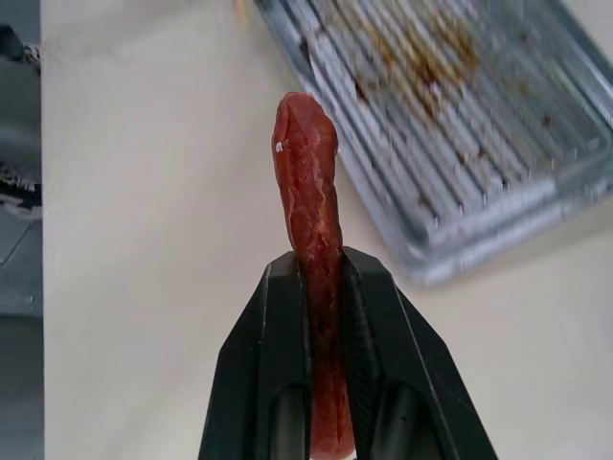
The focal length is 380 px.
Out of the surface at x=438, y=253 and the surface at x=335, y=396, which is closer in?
The surface at x=335, y=396
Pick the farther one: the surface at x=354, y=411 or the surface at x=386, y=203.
The surface at x=386, y=203
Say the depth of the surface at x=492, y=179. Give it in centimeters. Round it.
Approximately 17 centimeters
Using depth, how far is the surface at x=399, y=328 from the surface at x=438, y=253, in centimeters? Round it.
Approximately 10 centimeters
